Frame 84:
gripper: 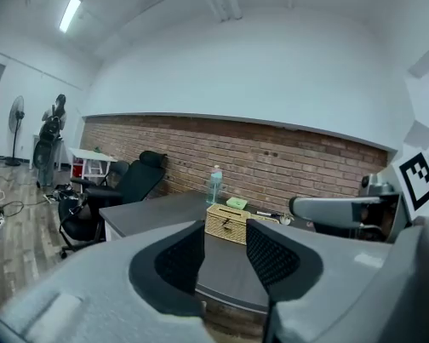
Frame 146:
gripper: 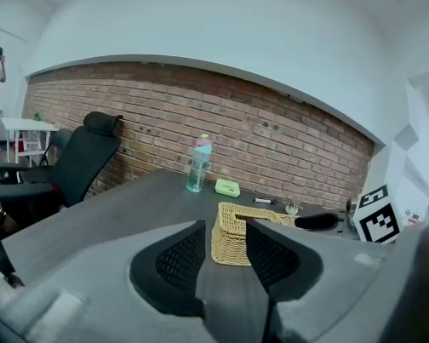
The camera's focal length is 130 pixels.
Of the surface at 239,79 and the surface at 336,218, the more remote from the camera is the surface at 239,79.
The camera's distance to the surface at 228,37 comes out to 20.3 in.
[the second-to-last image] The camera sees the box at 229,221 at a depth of 19.4 in.
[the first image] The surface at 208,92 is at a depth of 40.7 in.
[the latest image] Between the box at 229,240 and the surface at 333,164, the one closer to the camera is the box at 229,240.
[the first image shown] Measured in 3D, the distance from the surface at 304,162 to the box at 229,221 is 30.8 in.
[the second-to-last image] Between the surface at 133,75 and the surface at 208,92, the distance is 61.6 in.
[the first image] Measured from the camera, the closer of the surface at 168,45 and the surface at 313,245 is the surface at 313,245.
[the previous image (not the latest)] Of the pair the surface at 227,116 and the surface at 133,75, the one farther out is the surface at 133,75.
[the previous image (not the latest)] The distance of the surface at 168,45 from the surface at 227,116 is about 61.7 in.
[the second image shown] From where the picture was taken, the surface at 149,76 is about 28.6 in away.
